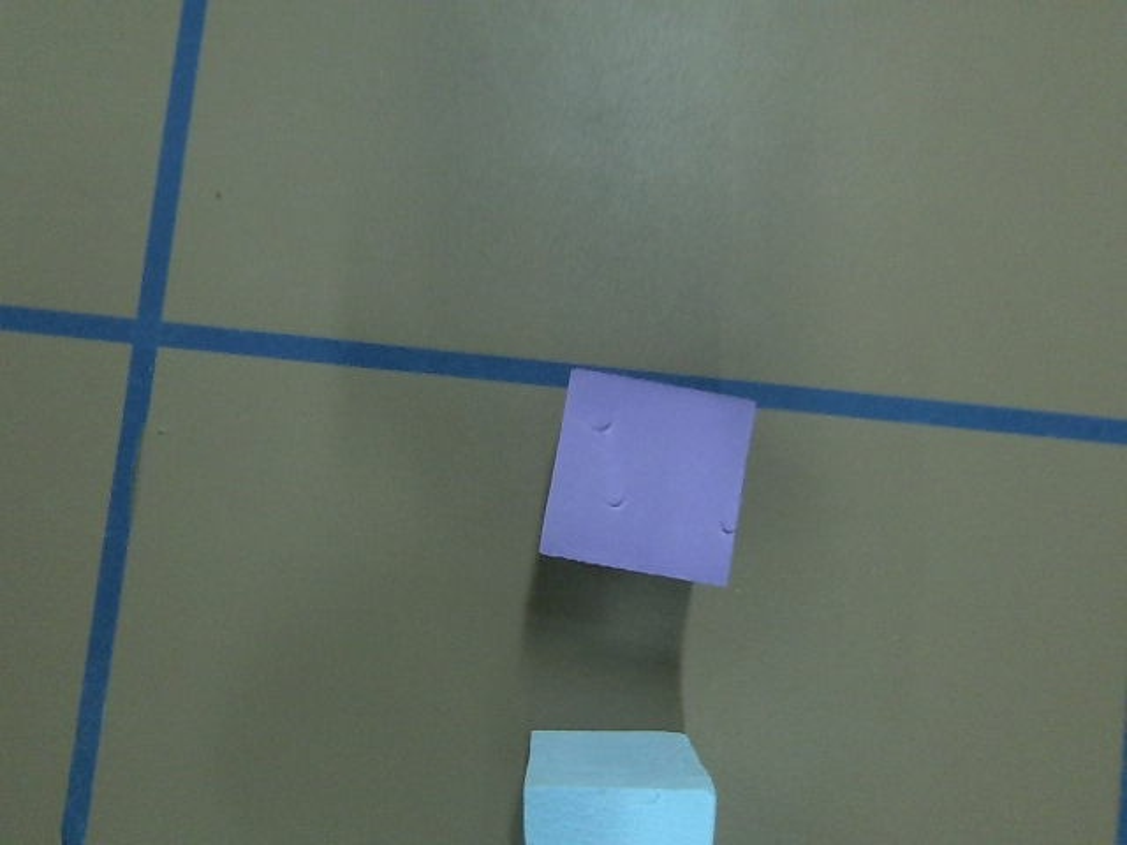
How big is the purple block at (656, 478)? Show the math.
Real span ≈ 6.0 cm
Edges: (554, 460), (740, 493)
Span in pixels = √((740 − 554)² + (493 − 460)²) = 189 px
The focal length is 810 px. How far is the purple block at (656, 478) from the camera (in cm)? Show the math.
Distance = focal length × real span / span in pixels = 810 × 6.0 / 189 = 25.7 cm
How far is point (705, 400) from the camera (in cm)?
26.1
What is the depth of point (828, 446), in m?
0.321
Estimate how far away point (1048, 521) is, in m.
0.320
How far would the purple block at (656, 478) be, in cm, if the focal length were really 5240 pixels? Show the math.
Distance = focal length × real span / span in pixels = 5240 × 6.0 / 189 = 166.3 cm
